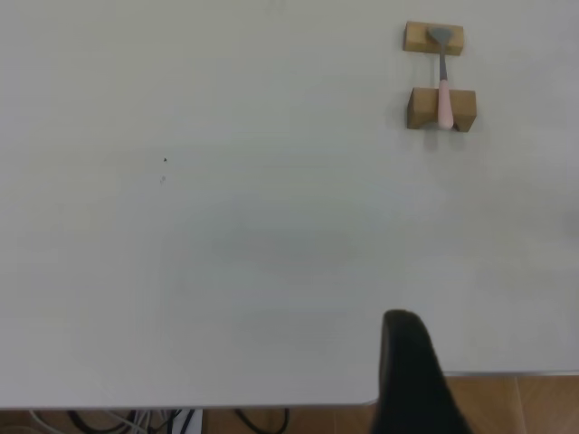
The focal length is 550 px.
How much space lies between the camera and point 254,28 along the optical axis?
617mm

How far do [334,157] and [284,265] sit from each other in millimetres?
123

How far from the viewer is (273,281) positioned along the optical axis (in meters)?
0.489

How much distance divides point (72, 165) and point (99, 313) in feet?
0.510

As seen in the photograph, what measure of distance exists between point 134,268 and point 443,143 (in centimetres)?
31.9

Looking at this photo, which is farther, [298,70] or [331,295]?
[298,70]

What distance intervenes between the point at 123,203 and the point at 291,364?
21.8 cm

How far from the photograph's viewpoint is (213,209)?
1.707ft

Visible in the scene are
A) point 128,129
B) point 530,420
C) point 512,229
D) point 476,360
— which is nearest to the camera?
point 476,360

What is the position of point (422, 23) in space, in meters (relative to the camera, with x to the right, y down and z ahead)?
(0.136, -0.215, 0.601)

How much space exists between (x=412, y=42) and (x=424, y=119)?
105 mm

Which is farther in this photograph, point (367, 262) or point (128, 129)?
point (128, 129)

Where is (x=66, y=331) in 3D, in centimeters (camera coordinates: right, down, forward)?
(-19.3, 9.1, 47.2)

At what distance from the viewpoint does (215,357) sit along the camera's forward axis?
0.462 meters

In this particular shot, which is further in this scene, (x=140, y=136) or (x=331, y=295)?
(x=140, y=136)

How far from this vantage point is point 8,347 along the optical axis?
46.6cm

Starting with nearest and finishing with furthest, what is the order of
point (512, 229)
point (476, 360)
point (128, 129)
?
point (476, 360) → point (512, 229) → point (128, 129)

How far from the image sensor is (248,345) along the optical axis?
1.527 feet

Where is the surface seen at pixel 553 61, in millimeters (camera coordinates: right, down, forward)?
(274, -172, 596)

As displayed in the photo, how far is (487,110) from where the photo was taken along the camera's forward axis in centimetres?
56.9

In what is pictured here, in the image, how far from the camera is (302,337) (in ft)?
1.537

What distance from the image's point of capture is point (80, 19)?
24.51 inches

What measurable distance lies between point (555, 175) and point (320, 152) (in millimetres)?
226
